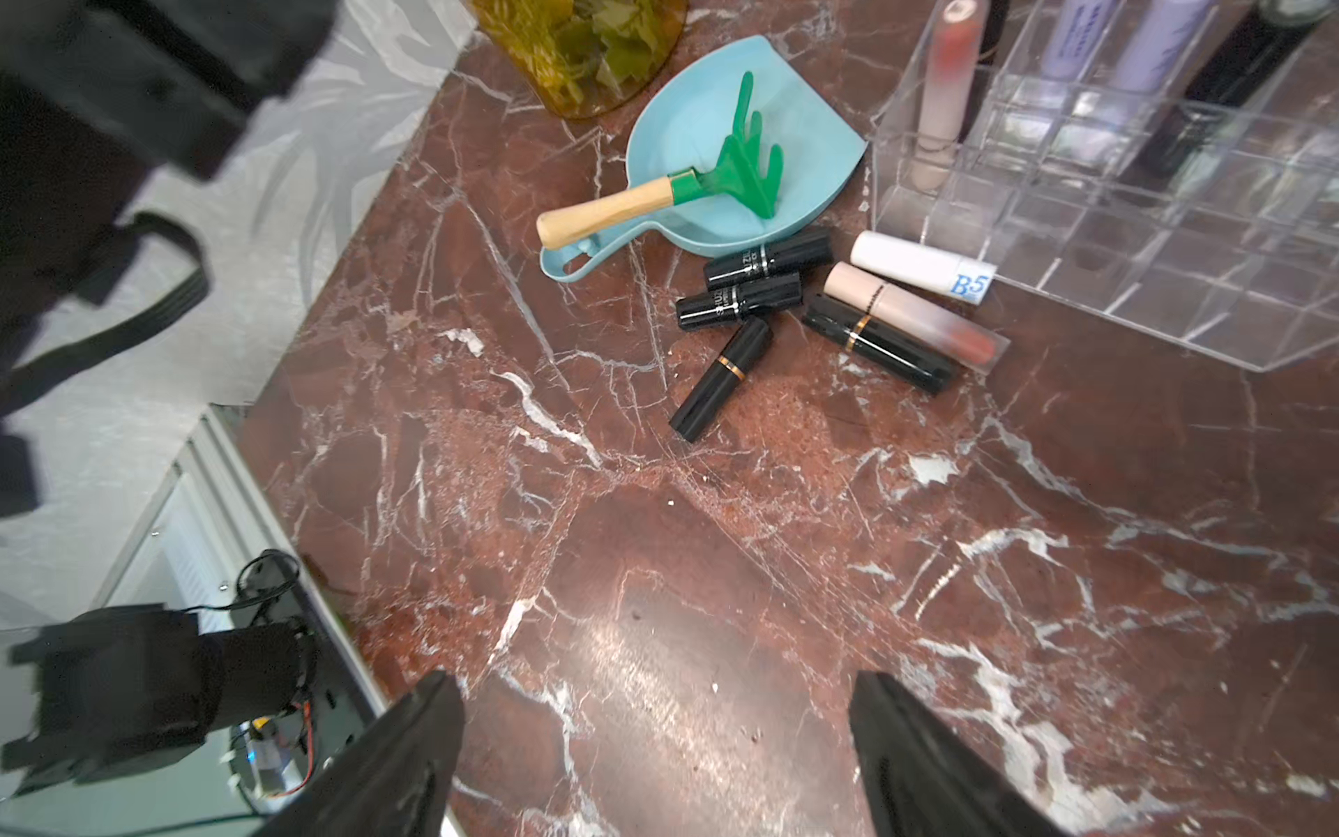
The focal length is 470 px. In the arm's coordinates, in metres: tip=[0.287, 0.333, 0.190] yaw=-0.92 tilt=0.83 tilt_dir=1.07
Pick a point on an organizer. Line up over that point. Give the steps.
Organizer: pixel (1201, 259)
Going straight down, the gripper lands at: (791, 612)
Error right in the picture ≈ 0.192 m
Error up in the picture ≈ 0.148 m
Picture right, in the arm's axes = (cos(yaw), sin(yaw)) = (cos(-0.92), sin(-0.92)) = (0.606, -0.796)
Picture up, in the arm's axes = (-sin(yaw), cos(yaw)) = (0.796, 0.606)
Move = error right × picture right + error up × picture up = 0.192 × (0.606, -0.796) + 0.148 × (0.796, 0.606) = (0.234, -0.063) m
New position = tip + move = (0.287, 0.333) + (0.234, -0.063) = (0.521, 0.270) m
Length of the move = √(0.234² + (-0.063)²) = 0.242 m
Lined up before the move (within 0.02 m)? 0.242 ≥ 0.02, so no
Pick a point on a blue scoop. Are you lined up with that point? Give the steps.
Blue scoop: pixel (685, 120)
Going straight down, the gripper lands at: (791, 612)
Error right in the picture ≈ -0.050 m
Error up in the picture ≈ 0.311 m
Picture right, in the arm's axes = (cos(yaw), sin(yaw)) = (cos(-0.92), sin(-0.92)) = (0.606, -0.796)
Picture up, in the arm's axes = (-sin(yaw), cos(yaw)) = (0.796, 0.606)
Move = error right × picture right + error up × picture up = -0.050 × (0.606, -0.796) + 0.311 × (0.796, 0.606) = (0.217, 0.228) m
New position = tip + move = (0.287, 0.333) + (0.217, 0.228) = (0.504, 0.561) m
Length of the move = √(0.217² + 0.228²) = 0.315 m
Lined up (within 0.02 m)? 0.315 ≥ 0.02, so no
